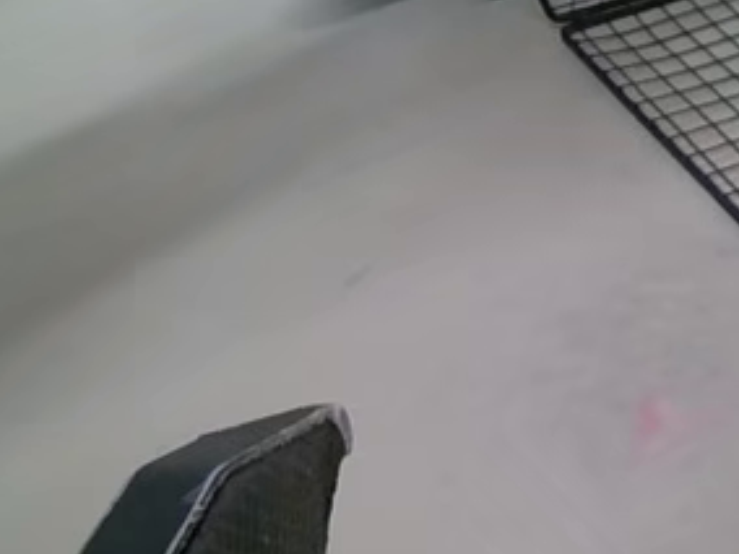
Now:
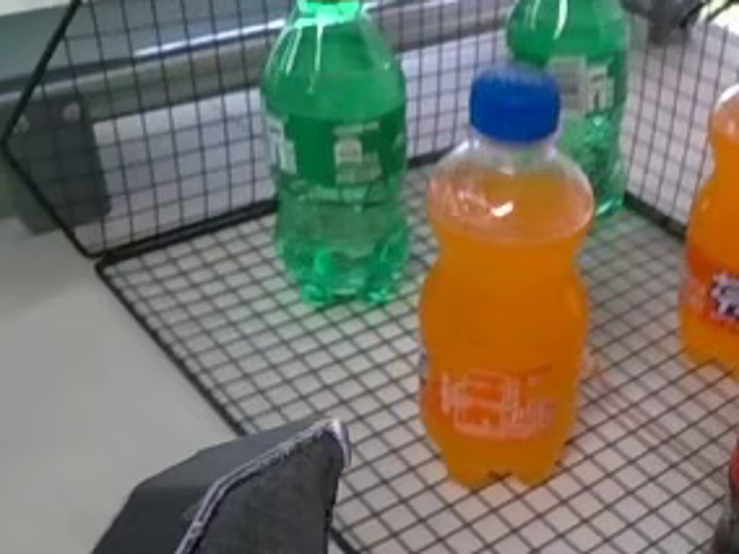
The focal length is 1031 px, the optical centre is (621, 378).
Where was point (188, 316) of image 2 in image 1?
[672, 89]
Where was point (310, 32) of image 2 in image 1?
out of view
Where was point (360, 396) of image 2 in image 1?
out of view
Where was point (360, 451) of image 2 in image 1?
out of view
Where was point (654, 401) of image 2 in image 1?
out of view
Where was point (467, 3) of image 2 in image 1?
out of view
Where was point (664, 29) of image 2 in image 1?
out of view
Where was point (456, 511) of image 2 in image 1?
out of view
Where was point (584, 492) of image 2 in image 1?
out of view
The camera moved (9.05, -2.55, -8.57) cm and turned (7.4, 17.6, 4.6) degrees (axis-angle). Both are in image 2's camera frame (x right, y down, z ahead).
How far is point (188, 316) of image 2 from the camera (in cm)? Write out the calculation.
Same point in image 1: (672, 89)
Lens distortion: small
With the camera's turn undone = (672, 89) rotated by (-7.4, -17.6, -4.6) degrees = (334, 231)
Disparity in x = 334 - 188 = 146 px
Pixels from centre = 334 - 621 = -287 px
Depth = (focal length * move right - pixels from centre * move ahead) / disparity = (1031 * 9.05 - (-287) * (-8.57)) / 146 = (9330.55 - 2459.59) / 146 = 6870.96 / 146 = 47.1 cm
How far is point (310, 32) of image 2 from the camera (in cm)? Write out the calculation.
Same point in image 1: out of view, so can't triangulate
Estimated depth ~ 40.8 cm
